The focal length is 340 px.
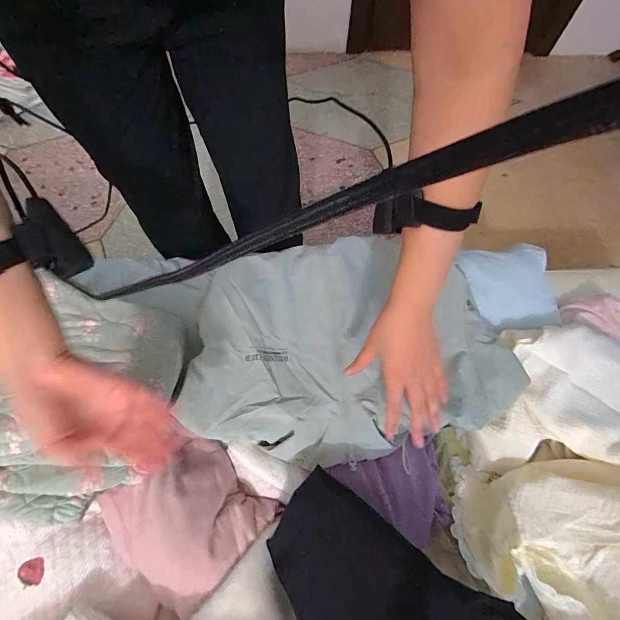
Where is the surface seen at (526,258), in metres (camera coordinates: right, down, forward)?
(0.474, -0.112, 0.755)

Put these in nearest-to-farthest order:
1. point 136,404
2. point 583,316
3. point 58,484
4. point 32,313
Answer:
1. point 32,313
2. point 136,404
3. point 58,484
4. point 583,316

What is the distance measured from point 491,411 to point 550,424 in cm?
9.7

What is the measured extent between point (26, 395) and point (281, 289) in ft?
1.241

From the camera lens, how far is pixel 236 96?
55.8cm

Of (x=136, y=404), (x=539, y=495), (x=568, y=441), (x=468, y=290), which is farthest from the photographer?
(x=468, y=290)

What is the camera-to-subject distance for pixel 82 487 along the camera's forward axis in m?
0.422

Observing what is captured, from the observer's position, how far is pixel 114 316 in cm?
51.2

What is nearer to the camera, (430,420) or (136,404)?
(136,404)

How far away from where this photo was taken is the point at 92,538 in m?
0.469

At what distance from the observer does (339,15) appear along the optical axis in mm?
1640

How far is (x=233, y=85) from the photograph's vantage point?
548mm

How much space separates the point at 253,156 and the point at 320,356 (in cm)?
36.9

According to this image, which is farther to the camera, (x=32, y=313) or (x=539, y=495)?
(x=539, y=495)

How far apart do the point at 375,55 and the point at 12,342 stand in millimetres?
2036

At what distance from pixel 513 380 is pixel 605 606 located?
0.298 metres

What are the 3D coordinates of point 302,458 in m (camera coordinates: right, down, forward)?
(-0.012, 0.218, 0.507)

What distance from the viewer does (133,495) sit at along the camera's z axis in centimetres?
47.3

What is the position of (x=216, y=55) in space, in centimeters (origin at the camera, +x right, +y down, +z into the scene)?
(-14.1, -38.4, 52.1)

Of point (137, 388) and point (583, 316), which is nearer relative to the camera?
point (137, 388)

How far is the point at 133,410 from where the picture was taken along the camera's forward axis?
1.166ft

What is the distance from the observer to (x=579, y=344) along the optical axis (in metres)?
0.602

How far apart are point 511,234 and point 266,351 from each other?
204.6 cm
